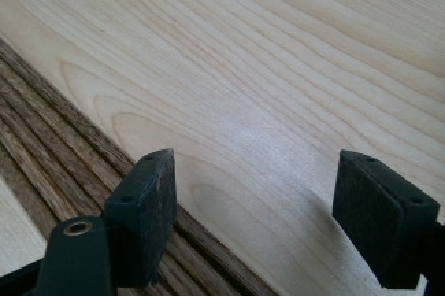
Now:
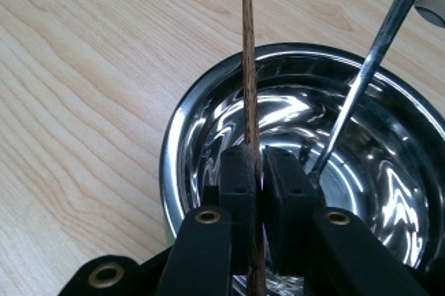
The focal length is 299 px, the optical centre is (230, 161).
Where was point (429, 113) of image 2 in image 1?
out of view
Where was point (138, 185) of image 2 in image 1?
[442, 139]
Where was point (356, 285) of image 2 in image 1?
on the gripper
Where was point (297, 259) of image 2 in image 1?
on the gripper
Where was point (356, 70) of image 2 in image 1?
out of view
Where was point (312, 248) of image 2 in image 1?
on the gripper
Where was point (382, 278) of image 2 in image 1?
on the gripper
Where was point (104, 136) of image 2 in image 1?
[375, 84]
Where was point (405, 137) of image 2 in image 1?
out of view
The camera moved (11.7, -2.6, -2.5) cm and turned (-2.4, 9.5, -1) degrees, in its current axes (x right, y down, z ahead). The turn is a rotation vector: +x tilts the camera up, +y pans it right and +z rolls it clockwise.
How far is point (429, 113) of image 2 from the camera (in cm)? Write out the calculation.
Same point in image 1: out of view, so can't triangulate
Estimated depth: about 14.3 cm
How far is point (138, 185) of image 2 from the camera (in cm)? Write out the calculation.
Same point in image 1: (442, 139)
Lens distortion: small
Corrected for the turn = (442, 139) rotated by (2.4, -9.5, 1) degrees = (376, 132)
Shift in x = 376 - 138 = 238 px
Pixels from centre = 376 - 230 = 146 px
Depth = (focal length * move right - pixels from centre * move ahead) / shift = (299 * 11.7 - 146 * (-2.5)) / 238 = (3498.3 - (-365)) / 238 = 3863.3 / 238 = 16.2 cm
